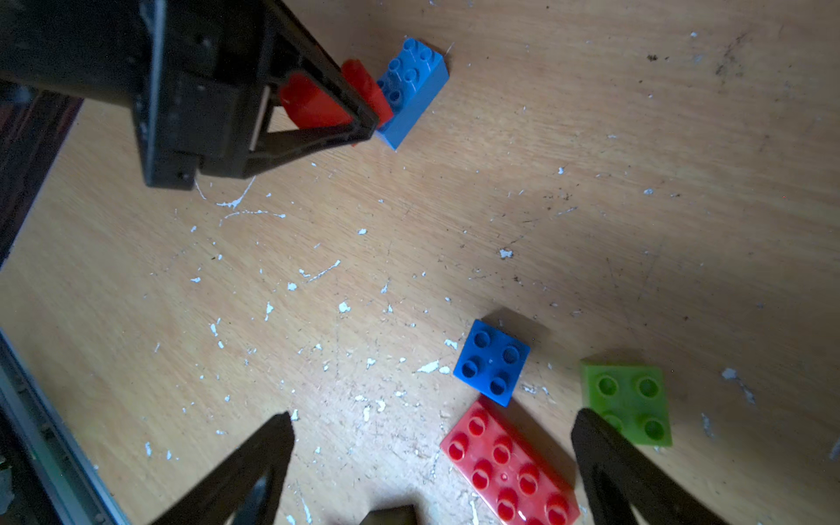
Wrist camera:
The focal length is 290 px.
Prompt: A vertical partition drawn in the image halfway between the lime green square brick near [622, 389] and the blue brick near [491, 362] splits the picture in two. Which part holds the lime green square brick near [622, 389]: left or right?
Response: right

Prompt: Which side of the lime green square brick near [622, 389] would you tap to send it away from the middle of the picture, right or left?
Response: left

